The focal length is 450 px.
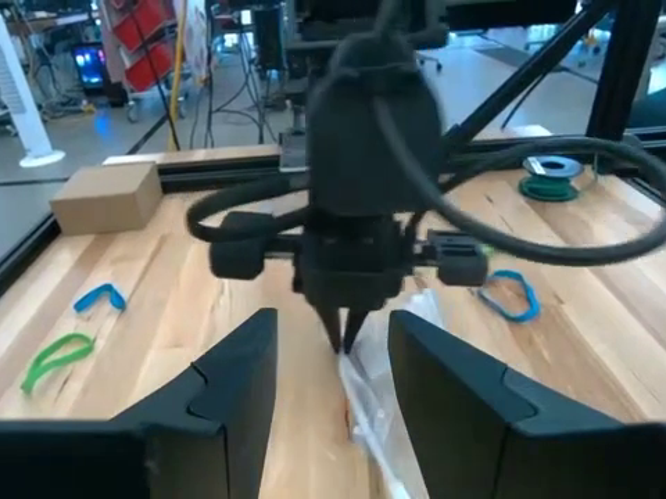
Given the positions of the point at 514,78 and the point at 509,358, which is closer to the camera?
the point at 509,358

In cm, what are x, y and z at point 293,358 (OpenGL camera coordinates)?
(-3.2, -8.6, -35.2)

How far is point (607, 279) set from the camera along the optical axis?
426 millimetres

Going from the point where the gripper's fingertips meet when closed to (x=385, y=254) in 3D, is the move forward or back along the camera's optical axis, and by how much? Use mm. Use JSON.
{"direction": "forward", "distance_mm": 132}

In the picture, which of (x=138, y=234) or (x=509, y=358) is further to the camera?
(x=138, y=234)

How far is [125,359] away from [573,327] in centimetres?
36.3

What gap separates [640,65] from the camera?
1.883 ft

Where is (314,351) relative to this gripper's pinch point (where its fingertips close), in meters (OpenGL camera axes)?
(-0.017, -0.061, -0.248)

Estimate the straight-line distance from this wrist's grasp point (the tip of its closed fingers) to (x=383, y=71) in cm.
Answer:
12.2

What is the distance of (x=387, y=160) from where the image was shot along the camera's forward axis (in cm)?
19.8

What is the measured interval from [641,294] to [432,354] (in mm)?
407

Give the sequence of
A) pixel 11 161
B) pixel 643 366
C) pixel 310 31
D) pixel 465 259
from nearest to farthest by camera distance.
1. pixel 310 31
2. pixel 465 259
3. pixel 643 366
4. pixel 11 161

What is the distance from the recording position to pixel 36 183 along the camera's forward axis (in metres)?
2.67

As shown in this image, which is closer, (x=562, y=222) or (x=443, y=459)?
(x=443, y=459)

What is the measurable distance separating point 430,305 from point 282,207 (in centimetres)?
25.7

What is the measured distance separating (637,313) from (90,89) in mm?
4191

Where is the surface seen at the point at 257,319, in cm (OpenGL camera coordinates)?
(-1.6, -1.5, -9.6)

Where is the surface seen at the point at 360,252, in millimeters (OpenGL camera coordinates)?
(14, -2, -242)

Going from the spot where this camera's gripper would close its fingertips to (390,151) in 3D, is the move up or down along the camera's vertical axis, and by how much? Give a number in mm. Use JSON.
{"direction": "up", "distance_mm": 62}

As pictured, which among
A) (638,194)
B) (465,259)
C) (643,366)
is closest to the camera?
(465,259)

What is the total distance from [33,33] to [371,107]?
4.31 meters

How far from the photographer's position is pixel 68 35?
3539mm

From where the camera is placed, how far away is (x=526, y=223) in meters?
0.52

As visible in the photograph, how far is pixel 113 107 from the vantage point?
3.81 m

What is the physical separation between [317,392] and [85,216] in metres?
0.38

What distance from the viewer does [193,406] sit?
58mm

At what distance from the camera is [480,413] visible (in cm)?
6.6
